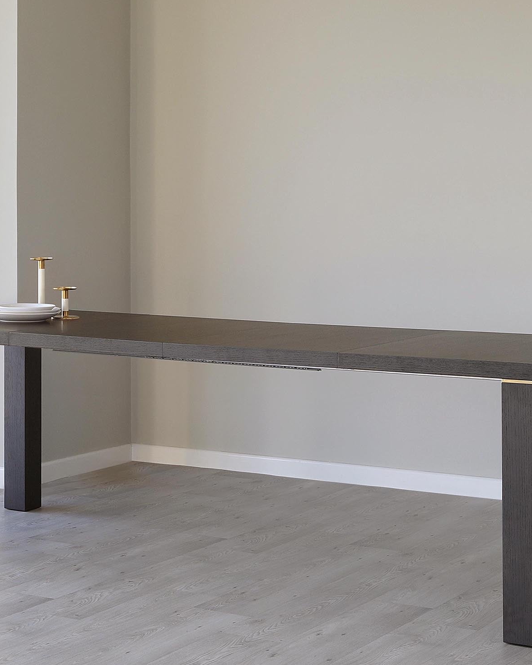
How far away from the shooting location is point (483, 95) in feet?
15.3

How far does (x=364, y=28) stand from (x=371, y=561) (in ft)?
7.41

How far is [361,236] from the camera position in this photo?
16.2 feet

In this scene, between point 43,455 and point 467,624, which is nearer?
point 467,624

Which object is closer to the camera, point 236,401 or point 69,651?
point 69,651

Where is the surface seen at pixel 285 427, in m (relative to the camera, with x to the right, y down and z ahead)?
(0.08, 0.42, 5.19)

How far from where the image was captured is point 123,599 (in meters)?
3.44

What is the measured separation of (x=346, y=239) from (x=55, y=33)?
152 centimetres

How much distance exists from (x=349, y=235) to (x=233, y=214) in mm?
574

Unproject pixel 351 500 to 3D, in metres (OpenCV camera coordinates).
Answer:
(0.34, 0.67, 4.74)

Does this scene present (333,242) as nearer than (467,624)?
No

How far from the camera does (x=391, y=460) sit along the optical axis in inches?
196

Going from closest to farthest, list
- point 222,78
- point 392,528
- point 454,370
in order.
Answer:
point 454,370, point 392,528, point 222,78

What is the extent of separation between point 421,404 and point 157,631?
6.65 ft

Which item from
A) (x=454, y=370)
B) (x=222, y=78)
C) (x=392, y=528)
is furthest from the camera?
(x=222, y=78)

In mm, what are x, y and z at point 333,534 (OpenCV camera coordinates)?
(242, 718, 4207)

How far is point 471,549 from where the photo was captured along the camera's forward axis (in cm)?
401

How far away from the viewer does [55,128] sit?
4957mm

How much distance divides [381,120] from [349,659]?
2558 mm

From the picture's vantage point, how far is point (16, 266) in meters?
4.80

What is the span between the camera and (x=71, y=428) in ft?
17.0

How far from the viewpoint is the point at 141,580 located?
11.9 feet

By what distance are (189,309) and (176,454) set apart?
676 millimetres
